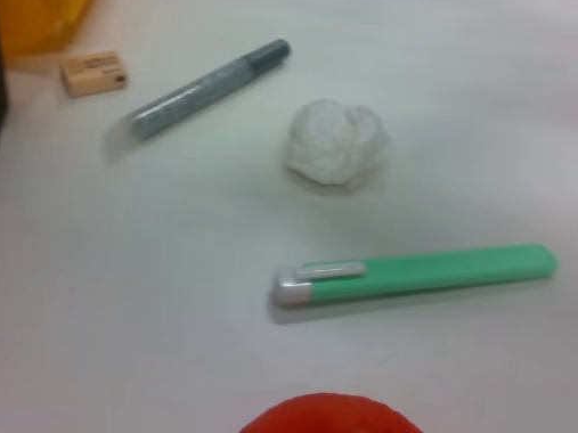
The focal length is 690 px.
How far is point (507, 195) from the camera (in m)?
0.340
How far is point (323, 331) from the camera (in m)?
0.275
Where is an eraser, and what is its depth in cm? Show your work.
Position in the image: (95, 74)
Endpoints: (62, 78), (124, 68)
Apparent size = √((124 − 62)² + (78 − 68)²) = 63 px
Actual size ≈ 3.3 cm
Depth = focal length × actual size / apparent size = 690 × 3.3 / 63 = 36.1 cm
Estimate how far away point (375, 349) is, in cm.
27.1
